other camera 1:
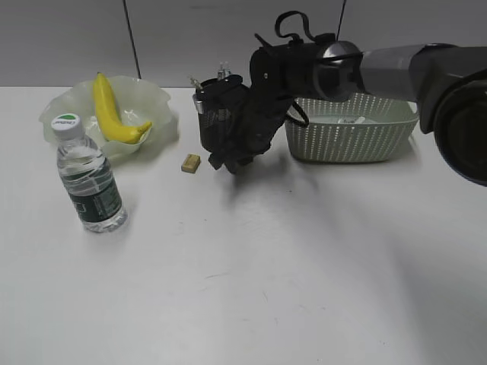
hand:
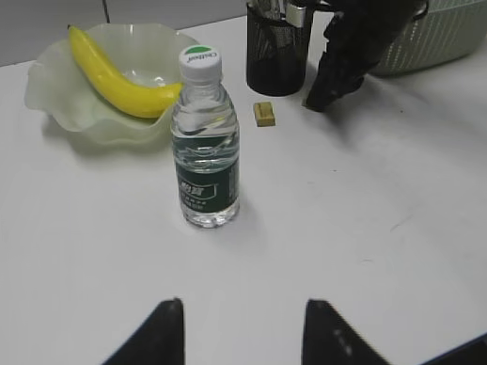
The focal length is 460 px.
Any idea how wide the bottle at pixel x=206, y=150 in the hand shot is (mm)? 56
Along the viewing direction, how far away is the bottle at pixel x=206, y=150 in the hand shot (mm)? 374
